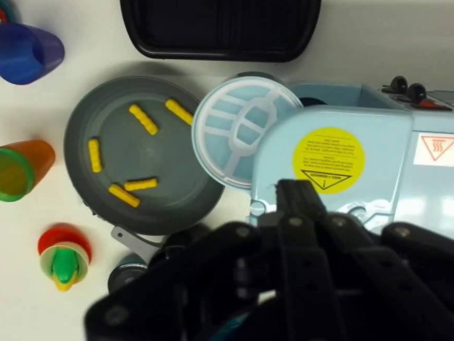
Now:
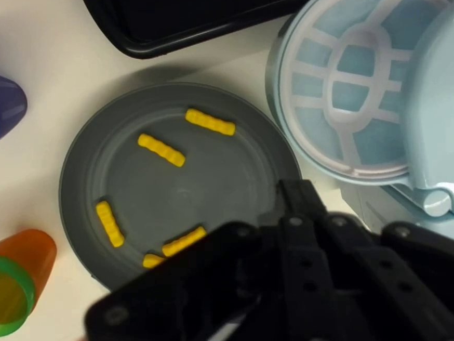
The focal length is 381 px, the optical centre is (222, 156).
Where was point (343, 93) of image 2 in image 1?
[244, 131]
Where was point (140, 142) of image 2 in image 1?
[131, 109]
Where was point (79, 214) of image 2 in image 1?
[76, 142]
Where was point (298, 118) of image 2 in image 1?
[205, 139]
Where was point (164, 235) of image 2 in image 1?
[129, 176]
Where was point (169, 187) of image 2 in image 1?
[142, 145]
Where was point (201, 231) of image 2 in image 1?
[154, 181]
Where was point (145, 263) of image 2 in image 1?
[111, 190]
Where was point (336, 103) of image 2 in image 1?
[239, 136]
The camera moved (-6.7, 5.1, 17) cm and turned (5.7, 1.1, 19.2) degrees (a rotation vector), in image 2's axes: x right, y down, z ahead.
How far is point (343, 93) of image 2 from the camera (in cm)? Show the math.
Match in image 1: (244, 131)
Lens distortion: small
With the camera's turn undone = (244, 131) rotated by (-5.7, -1.1, -19.2) degrees = (234, 164)
Parallax in x = 234 - 343 = -109 px
Pixels from centre = 234 - 222 = 12 px
Depth = (focal length × move right - pixels from centre × move ahead) / parallax = (381 × (-6.7) - 12 × 17) / (-109) = (-2552.7 - 204) / (-109) = -2756.7 / (-109) = 25.3 cm
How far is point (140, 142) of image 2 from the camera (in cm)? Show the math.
Match in image 1: (131, 109)
Lens distortion: small
With the camera's turn undone = (131, 109) rotated by (-5.7, -1.1, -19.2) degrees = (120, 180)
Parallax in y = 180 - 142 = 38 px
Pixels from centre = 180 - 156 = 24 px
Depth = (focal length × move down - pixels from centre × move ahead) / parallax = (381 × 5.1 - 24 × 17) / 38 = (1943.1 - 408) / 38 = 1535.1 / 38 = 40.4 cm
